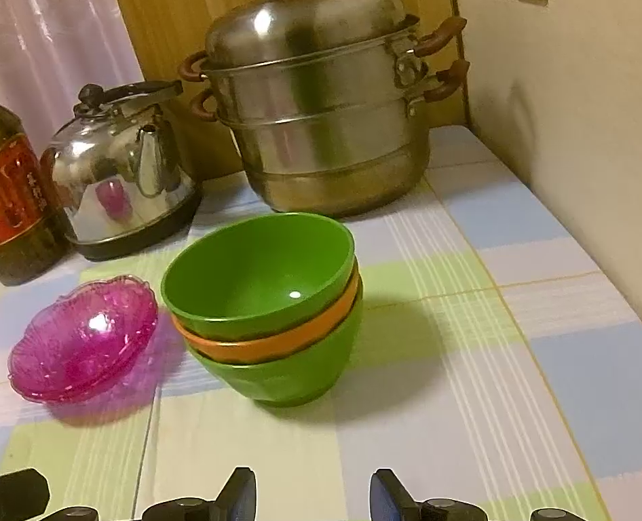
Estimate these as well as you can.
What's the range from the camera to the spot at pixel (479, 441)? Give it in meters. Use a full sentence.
From the viewpoint of this photo, the spot at pixel (479, 441) is 0.345 m away.

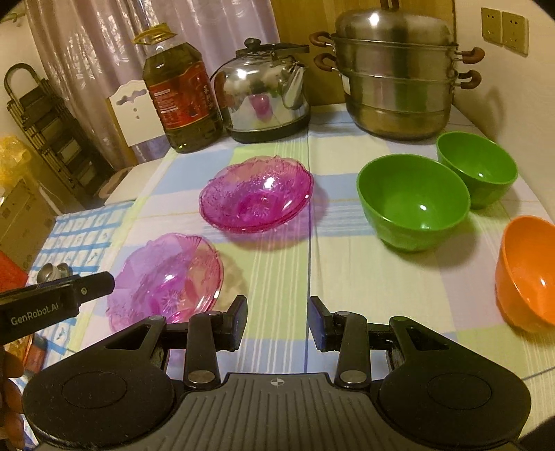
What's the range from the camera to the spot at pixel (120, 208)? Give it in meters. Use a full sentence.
From the viewpoint of this photo, the spot at pixel (120, 208) is 1.073 m away.

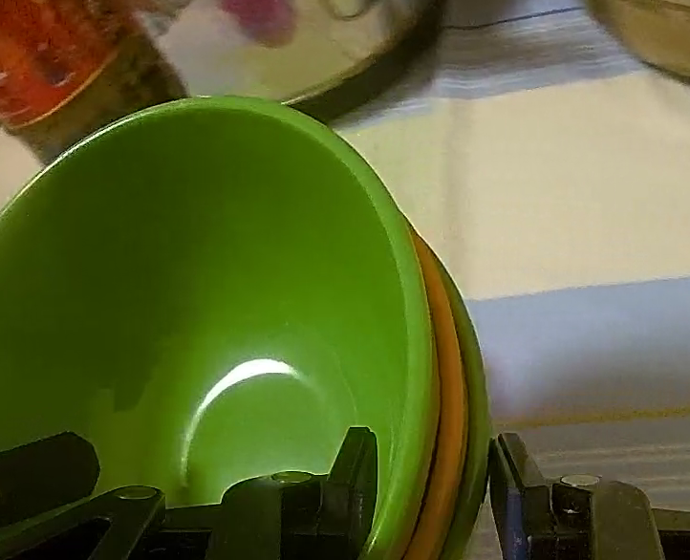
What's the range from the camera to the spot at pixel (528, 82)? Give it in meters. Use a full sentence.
From the viewpoint of this photo, the spot at pixel (528, 82) is 0.440 m away.

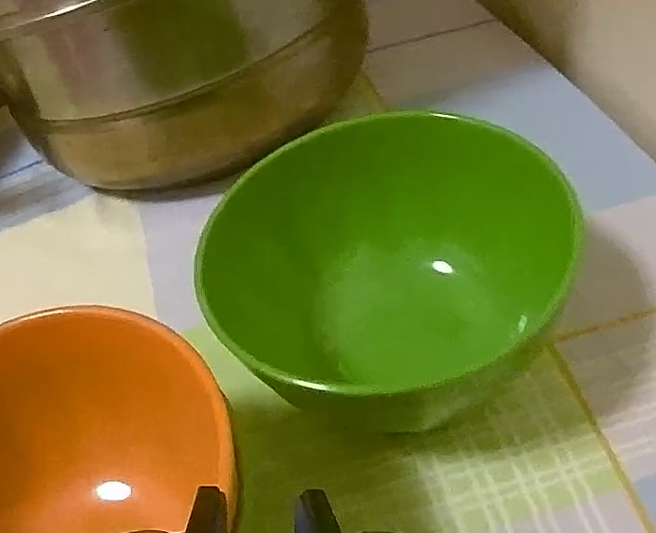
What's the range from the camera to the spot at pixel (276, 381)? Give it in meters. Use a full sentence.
From the viewpoint of this photo, the spot at pixel (276, 381) is 0.228 m away.

